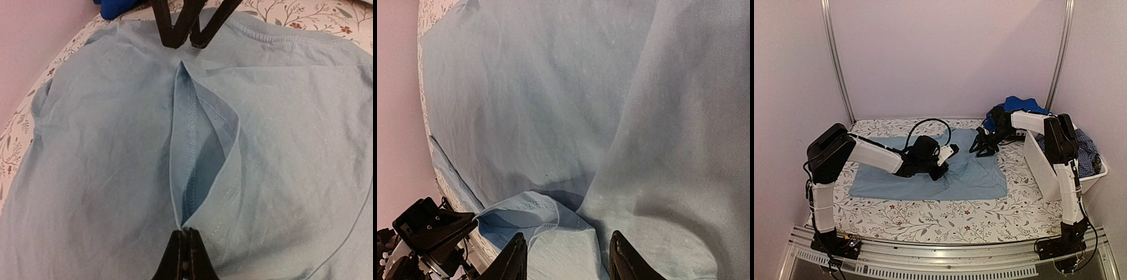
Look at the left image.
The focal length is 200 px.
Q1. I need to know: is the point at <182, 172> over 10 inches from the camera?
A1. no

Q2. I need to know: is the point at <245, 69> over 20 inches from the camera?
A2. no

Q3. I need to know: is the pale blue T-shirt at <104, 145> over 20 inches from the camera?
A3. no

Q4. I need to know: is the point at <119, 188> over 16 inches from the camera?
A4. no

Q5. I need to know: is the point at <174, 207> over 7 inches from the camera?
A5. no

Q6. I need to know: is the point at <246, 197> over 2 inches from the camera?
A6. yes

